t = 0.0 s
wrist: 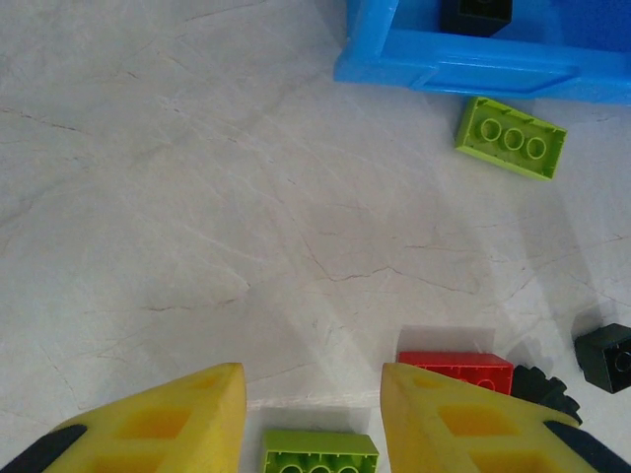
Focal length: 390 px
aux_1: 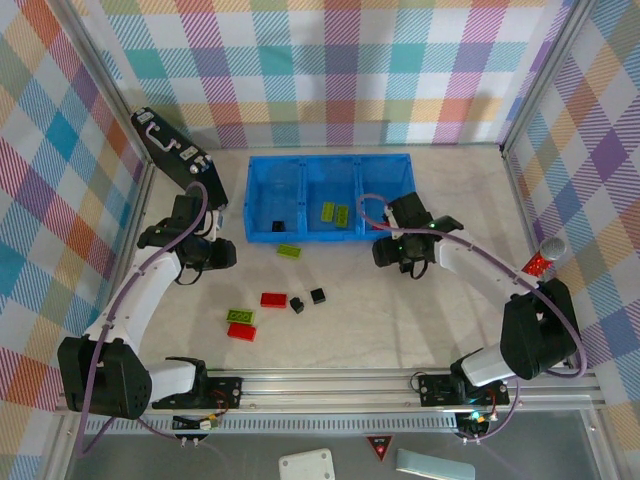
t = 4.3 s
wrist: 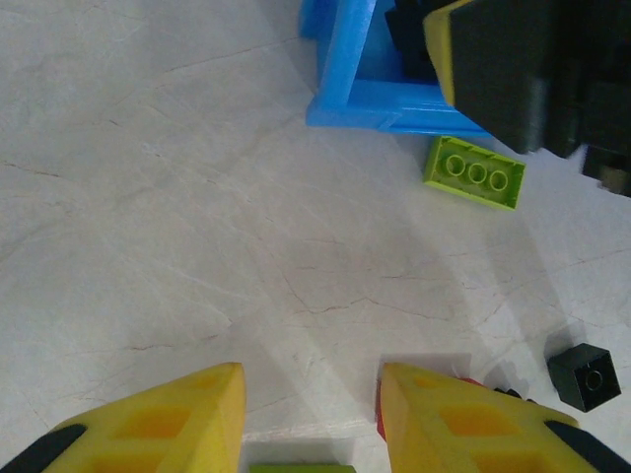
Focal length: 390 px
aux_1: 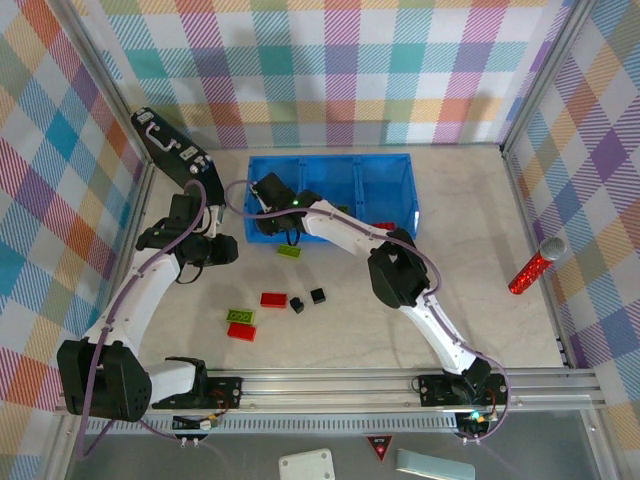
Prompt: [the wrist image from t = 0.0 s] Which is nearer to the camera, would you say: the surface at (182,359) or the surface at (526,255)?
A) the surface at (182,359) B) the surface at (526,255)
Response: A

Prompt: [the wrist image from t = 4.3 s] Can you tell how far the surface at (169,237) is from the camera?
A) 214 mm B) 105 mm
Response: A

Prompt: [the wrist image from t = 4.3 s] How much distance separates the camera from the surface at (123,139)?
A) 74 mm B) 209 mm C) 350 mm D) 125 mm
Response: B

